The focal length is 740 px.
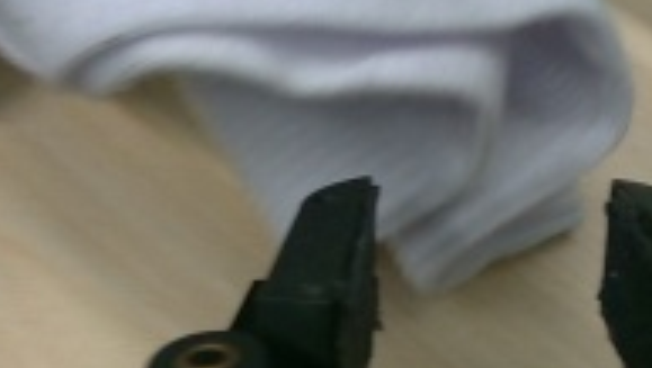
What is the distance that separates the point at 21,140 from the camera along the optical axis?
18.0 cm

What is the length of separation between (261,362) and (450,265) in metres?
0.079

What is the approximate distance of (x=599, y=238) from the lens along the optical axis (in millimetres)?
147

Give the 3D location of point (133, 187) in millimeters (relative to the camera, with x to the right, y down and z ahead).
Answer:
(-42, 1, 170)

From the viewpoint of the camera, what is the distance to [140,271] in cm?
16.3

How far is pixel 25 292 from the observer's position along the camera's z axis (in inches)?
6.52

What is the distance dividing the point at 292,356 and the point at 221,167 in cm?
10.1

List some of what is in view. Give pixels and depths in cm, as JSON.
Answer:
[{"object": "cloth", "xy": [390, 28], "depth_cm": 9.2}]

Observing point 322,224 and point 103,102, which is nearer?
point 322,224

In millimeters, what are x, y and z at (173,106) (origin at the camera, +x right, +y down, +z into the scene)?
(-34, -18, 176)

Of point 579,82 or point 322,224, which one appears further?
point 579,82

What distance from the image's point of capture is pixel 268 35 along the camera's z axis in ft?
0.305

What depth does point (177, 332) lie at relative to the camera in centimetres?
15.6

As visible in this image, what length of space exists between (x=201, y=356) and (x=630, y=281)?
5.0 centimetres

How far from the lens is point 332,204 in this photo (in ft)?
0.292

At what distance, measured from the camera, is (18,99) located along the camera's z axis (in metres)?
0.184

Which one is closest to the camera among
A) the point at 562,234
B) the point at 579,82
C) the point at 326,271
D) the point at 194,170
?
the point at 326,271
